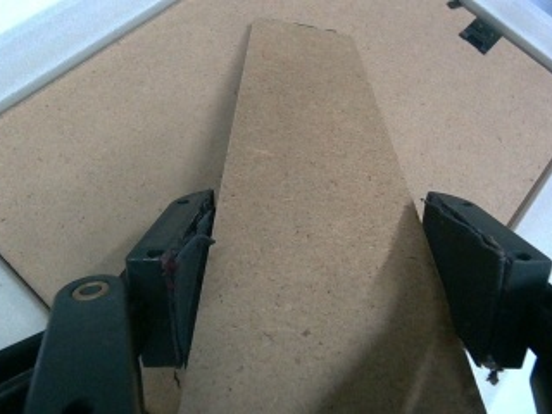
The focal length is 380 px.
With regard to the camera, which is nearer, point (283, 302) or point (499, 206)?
point (283, 302)

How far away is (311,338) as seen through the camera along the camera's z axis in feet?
0.227

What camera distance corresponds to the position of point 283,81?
0.118 m

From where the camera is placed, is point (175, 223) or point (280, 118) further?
point (280, 118)

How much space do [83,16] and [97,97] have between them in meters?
0.036

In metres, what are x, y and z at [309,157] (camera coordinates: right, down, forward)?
(0.009, -0.013, 0.096)

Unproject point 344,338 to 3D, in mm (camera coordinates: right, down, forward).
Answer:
(13, 25, 70)

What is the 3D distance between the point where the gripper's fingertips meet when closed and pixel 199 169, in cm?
4.7

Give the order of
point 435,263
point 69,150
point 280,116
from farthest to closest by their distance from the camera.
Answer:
point 69,150, point 280,116, point 435,263

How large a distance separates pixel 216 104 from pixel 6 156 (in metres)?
0.072

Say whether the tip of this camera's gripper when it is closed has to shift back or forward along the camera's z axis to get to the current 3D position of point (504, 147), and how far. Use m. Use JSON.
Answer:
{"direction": "forward", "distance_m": 0.037}

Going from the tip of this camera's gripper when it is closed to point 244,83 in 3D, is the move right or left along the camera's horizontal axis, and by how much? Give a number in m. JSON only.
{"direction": "left", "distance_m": 0.022}

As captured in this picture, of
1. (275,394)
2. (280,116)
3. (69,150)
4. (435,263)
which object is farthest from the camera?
(69,150)

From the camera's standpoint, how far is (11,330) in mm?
106

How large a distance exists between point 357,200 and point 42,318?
9.5 cm

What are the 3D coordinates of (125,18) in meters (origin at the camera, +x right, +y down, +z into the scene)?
(-0.059, -0.074, 0.147)

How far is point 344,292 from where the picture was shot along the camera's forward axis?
7.5 cm

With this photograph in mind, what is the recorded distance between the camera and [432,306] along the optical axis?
0.078m

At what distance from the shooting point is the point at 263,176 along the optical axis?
0.091 meters

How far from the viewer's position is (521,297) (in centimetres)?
6.7

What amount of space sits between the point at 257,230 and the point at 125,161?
0.072m

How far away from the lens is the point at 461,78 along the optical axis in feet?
0.520

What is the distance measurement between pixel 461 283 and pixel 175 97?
11.4 cm

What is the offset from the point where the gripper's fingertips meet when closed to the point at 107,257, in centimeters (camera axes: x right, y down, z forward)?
(-6.4, 0.8, 0.4)

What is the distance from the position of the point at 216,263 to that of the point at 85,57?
0.110m

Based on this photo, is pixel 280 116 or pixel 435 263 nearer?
pixel 435 263

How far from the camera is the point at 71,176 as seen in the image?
12.6cm
